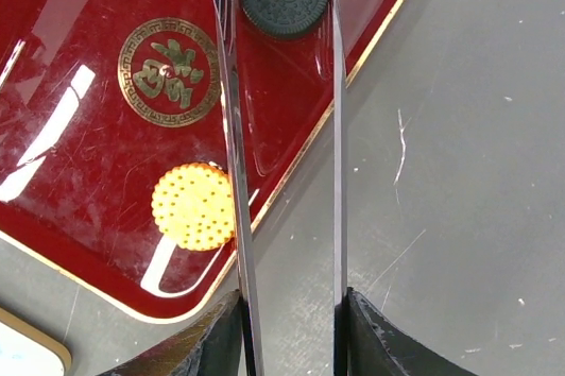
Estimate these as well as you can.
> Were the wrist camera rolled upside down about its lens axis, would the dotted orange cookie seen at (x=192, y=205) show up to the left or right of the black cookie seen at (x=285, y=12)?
Right.
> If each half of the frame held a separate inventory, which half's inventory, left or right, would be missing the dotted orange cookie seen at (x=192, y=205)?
Right.
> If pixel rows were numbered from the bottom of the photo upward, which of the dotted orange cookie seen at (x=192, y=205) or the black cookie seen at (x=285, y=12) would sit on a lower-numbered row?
The dotted orange cookie.
